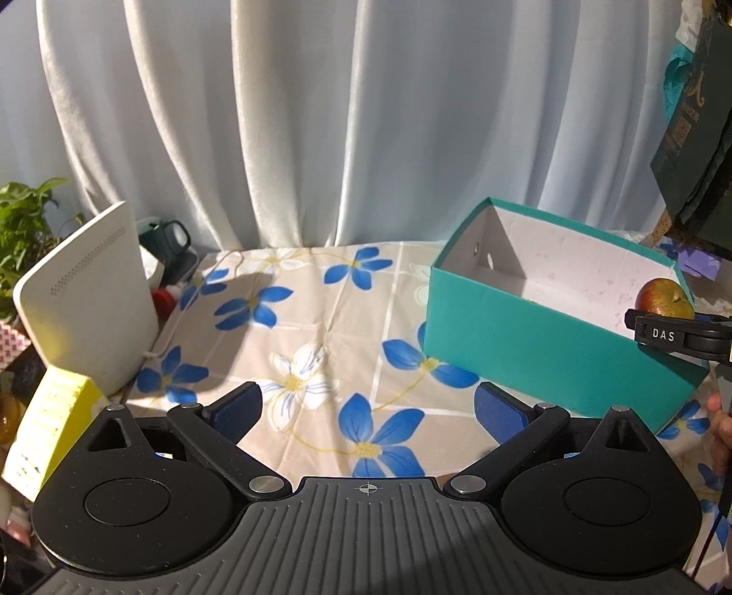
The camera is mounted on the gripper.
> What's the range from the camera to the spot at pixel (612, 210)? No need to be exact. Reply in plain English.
It's 52 cm away.
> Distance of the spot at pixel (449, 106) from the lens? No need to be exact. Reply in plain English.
41 cm from the camera.
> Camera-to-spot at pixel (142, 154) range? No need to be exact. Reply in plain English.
Estimated at 42 cm.
